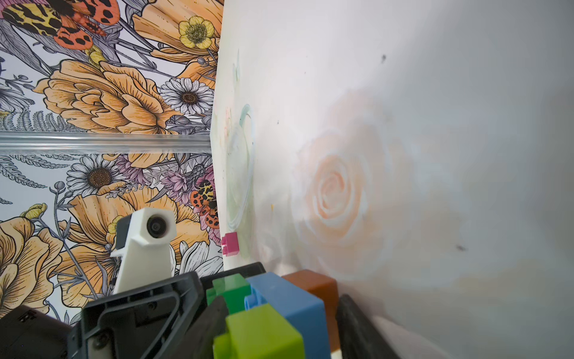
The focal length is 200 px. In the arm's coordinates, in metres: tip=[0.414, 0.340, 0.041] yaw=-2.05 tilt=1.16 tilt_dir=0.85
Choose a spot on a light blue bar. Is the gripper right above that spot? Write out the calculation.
Light blue bar: at (285, 299)
Going straight down, the gripper lands at: (285, 301)
Gap right in the image: about 0.002 m
Gap up in the image: about 0.005 m
Image right, in the arm's axes = (cos(yaw), sin(yaw)) = (cos(-2.05), sin(-2.05)) = (-0.461, -0.887)
Image up, in the arm's axes = (-sin(yaw), cos(yaw)) = (0.887, -0.461)
Move = gap right * image right + gap up * image up = 0.002 * (-0.461, -0.887) + 0.005 * (0.887, -0.461) = (0.004, -0.004) m
Target = tip + move = (0.414, 0.340) + (0.004, -0.004) = (0.418, 0.336) m
Distance to move = sqrt(0.004^2 + (-0.004)^2) = 0.006 m
Lined up (within 0.02 m)? 0.006 < 0.02, so yes
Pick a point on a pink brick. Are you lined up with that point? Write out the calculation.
Pink brick: at (230, 244)
Going straight down, the gripper lands at: (285, 301)
Gap right in the image: about -0.242 m
Gap up in the image: about -0.094 m, after correcting for the viewing angle (in raw pixels, the point is above the landing spot)
Image right, in the arm's axes = (cos(yaw), sin(yaw)) = (cos(-2.05), sin(-2.05)) = (-0.461, -0.887)
Image up, in the arm's axes = (-sin(yaw), cos(yaw)) = (0.887, -0.461)
Move = gap right * image right + gap up * image up = -0.242 * (-0.461, -0.887) + (-0.094) * (0.887, -0.461) = (0.028, 0.258) m
Target = tip + move = (0.414, 0.340) + (0.028, 0.258) = (0.442, 0.598) m
Distance to move = sqrt(0.028^2 + 0.258^2) = 0.260 m
Lined up (within 0.02 m)? 0.260 >= 0.02, so no
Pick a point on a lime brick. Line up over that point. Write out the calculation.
Lime brick: at (261, 332)
Going straight down, the gripper lands at: (285, 301)
Gap right in the image: about 0.019 m, after correcting for the viewing angle (in raw pixels, the point is left of the landing spot)
Gap up in the image: about 0.010 m, after correcting for the viewing angle (in raw pixels, the point is below the landing spot)
Image right, in the arm's axes = (cos(yaw), sin(yaw)) = (cos(-2.05), sin(-2.05)) = (-0.461, -0.887)
Image up, in the arm's axes = (-sin(yaw), cos(yaw)) = (0.887, -0.461)
Move = gap right * image right + gap up * image up = 0.019 * (-0.461, -0.887) + 0.010 * (0.887, -0.461) = (0.000, -0.021) m
Target = tip + move = (0.414, 0.340) + (0.000, -0.021) = (0.414, 0.319) m
Distance to move = sqrt(0.000^2 + (-0.021)^2) = 0.021 m
Lined up to begin with (within 0.02 m)? 0.021 >= 0.02, so no
